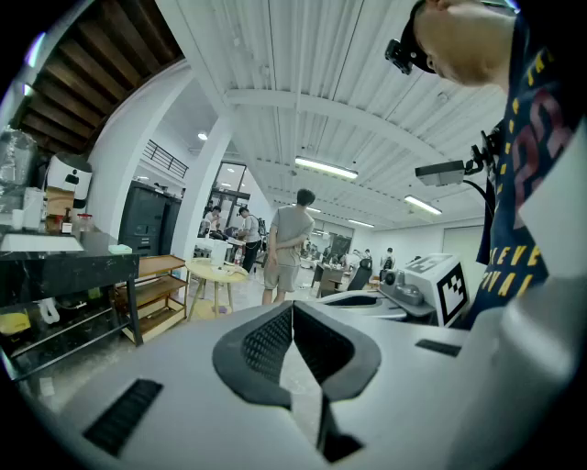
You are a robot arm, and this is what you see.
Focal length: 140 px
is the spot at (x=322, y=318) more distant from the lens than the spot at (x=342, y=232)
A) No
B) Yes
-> A) No
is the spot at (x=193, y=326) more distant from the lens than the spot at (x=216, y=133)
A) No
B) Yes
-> A) No
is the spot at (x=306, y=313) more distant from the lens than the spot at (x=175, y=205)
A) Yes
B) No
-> B) No
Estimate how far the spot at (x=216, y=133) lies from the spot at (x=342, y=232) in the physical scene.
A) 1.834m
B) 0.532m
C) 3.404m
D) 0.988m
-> C) 3.404m
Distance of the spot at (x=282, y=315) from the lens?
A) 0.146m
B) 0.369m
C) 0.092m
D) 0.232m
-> C) 0.092m
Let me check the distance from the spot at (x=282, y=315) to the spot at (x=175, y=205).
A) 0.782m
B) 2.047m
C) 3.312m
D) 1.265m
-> B) 2.047m
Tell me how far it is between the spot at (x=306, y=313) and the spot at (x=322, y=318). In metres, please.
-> 0.014m
